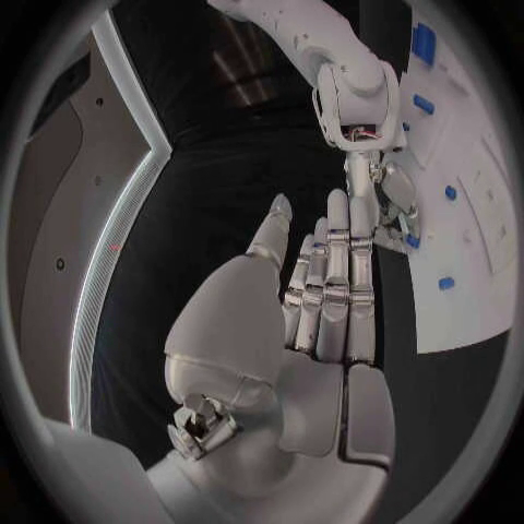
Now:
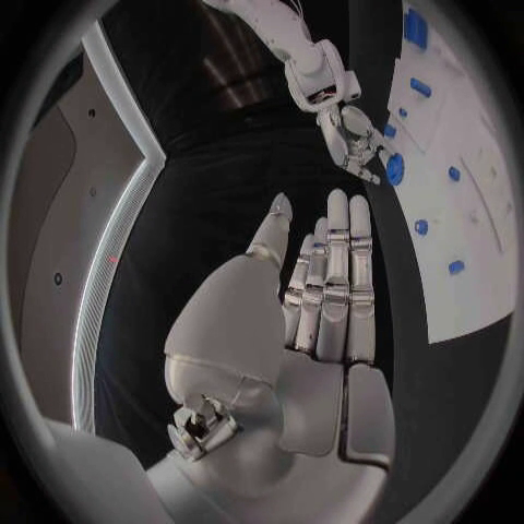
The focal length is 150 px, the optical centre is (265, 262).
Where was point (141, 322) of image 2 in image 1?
[141, 311]
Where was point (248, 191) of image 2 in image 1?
[251, 189]
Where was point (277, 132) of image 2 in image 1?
[283, 132]
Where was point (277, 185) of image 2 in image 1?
[278, 185]
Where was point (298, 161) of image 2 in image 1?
[302, 163]
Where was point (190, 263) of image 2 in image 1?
[192, 256]
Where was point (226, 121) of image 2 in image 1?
[233, 118]
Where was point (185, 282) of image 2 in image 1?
[186, 274]
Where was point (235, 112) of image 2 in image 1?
[242, 110]
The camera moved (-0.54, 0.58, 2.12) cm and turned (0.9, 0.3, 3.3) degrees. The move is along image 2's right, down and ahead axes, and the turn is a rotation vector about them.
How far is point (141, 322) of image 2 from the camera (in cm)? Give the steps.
Same point in image 1: (141, 311)
Lens distortion: too large to triangulate
Depth by eye ~ 72.1 cm
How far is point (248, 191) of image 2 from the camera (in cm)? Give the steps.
Same point in image 1: (251, 189)
Lens distortion: too large to triangulate
Depth by eye ~ 90.3 cm
